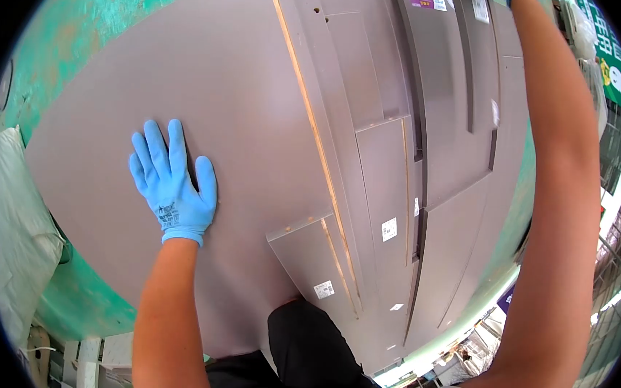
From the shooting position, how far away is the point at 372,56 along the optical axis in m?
0.317

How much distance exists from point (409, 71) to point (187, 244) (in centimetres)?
48.2

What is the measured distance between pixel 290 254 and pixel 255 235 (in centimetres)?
7.3

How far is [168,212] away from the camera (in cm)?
26.3

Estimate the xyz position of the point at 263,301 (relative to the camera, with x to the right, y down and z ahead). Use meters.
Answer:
(-0.112, 0.250, 0.470)

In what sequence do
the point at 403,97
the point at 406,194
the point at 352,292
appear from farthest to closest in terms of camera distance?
1. the point at 352,292
2. the point at 406,194
3. the point at 403,97

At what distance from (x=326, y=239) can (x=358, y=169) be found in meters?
0.141

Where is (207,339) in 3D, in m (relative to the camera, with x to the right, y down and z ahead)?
(-0.310, 0.426, 0.503)

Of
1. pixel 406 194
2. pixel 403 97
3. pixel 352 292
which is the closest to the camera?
pixel 403 97

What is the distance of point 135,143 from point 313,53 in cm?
27.8

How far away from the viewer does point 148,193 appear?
25.6 centimetres

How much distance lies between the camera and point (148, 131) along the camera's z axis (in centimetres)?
22.8

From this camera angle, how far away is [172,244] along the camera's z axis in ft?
0.818

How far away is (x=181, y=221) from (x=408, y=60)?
1.570 ft

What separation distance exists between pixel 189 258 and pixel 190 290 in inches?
1.68

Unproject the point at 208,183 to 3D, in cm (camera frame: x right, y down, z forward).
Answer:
(-14.1, -1.5, 28.3)

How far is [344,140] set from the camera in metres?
0.350

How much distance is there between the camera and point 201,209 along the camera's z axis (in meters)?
0.280

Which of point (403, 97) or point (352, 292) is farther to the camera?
point (352, 292)

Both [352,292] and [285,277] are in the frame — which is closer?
[285,277]

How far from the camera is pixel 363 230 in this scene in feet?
1.521

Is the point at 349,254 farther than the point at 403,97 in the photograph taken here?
Yes

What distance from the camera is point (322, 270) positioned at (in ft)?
1.448
